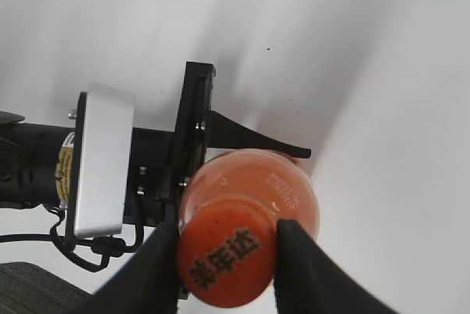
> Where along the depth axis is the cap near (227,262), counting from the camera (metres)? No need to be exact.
0.11 meters
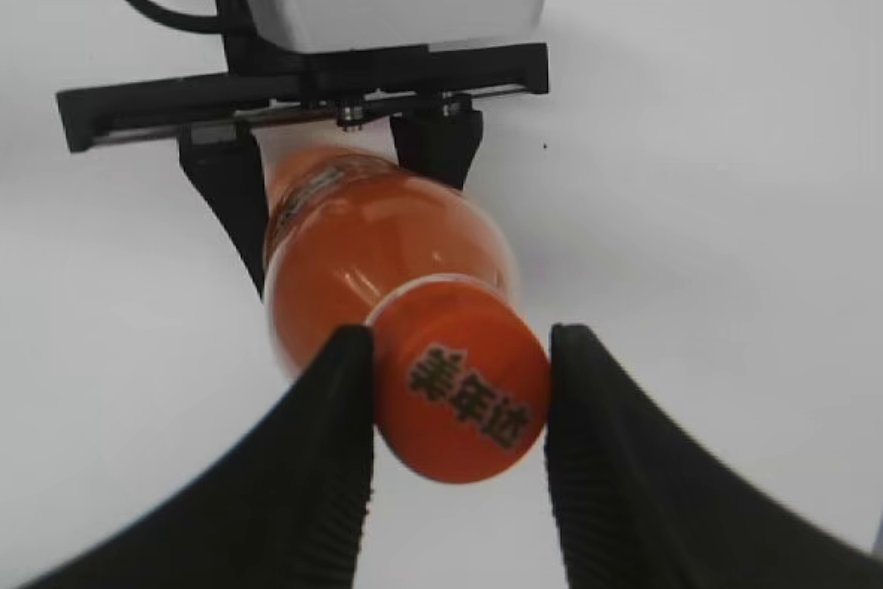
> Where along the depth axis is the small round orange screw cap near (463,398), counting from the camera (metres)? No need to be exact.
0.11 meters
